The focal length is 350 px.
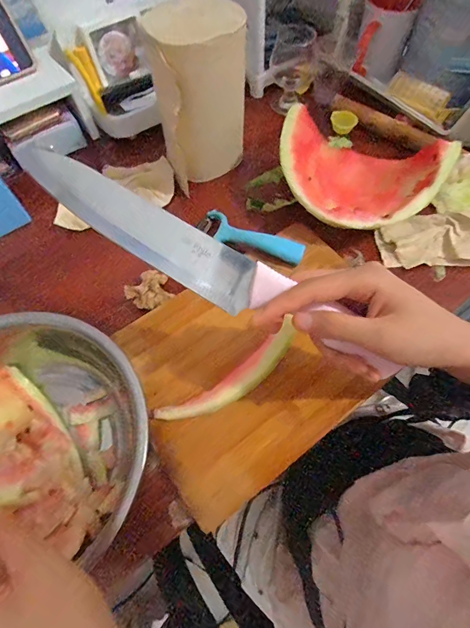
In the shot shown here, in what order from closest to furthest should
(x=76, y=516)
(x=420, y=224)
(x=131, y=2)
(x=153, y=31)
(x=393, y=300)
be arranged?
(x=393, y=300) < (x=76, y=516) < (x=153, y=31) < (x=420, y=224) < (x=131, y=2)

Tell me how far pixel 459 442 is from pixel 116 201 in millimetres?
517

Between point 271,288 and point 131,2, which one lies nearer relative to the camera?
point 271,288

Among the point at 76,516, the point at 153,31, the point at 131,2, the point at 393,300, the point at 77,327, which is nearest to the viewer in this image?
the point at 393,300

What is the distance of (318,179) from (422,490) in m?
0.353

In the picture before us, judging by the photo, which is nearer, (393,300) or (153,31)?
(393,300)

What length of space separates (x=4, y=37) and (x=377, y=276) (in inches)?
21.01

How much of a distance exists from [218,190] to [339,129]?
211 millimetres

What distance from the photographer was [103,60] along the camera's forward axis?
50.8 cm

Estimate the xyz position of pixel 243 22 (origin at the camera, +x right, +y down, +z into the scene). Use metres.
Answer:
(0.009, -0.292, 0.350)

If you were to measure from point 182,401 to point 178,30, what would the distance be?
1.199ft

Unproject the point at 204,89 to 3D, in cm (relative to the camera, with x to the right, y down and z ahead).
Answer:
(-3.4, -24.8, 38.6)

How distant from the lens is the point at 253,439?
0.323m

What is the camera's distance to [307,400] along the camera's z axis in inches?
12.59

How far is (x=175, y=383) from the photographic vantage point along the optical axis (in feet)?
1.115

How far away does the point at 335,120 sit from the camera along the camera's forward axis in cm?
51.8

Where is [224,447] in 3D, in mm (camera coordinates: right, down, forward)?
(-10, 124, 324)

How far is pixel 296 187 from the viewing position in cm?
39.8

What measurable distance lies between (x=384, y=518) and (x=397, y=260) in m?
0.276

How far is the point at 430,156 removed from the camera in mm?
404

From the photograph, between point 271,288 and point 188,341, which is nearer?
point 271,288

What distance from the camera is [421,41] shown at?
543 millimetres

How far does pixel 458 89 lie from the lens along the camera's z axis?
56.8cm
